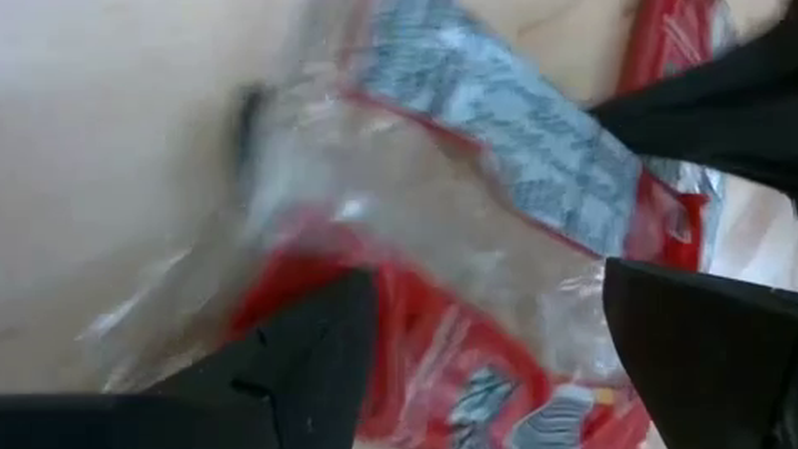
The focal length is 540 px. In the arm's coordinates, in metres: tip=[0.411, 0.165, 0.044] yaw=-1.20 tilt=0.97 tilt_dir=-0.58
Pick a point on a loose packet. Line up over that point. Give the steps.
Loose packet: at (483, 222)
Spot straight below the gripper: (414, 285)
Error right in the image: about 0.020 m
Error up in the image: about 0.016 m
Image right, in the arm's axes = (cos(yaw), sin(yaw)) = (cos(-1.20), sin(-1.20)) = (0.362, -0.932)
Image up, in the arm's axes = (-sin(yaw), cos(yaw)) = (0.932, 0.362)
Move = error right * image right + error up * image up = 0.020 * (0.362, -0.932) + 0.016 * (0.932, 0.362) = (0.022, -0.013) m
Target = tip + move = (0.411, 0.165) + (0.022, -0.013) = (0.433, 0.152) m
Distance to move = sqrt(0.022^2 + (-0.013)^2) = 0.026 m
Lined up to begin with (within 0.02 m)? 0.026 >= 0.02, so no
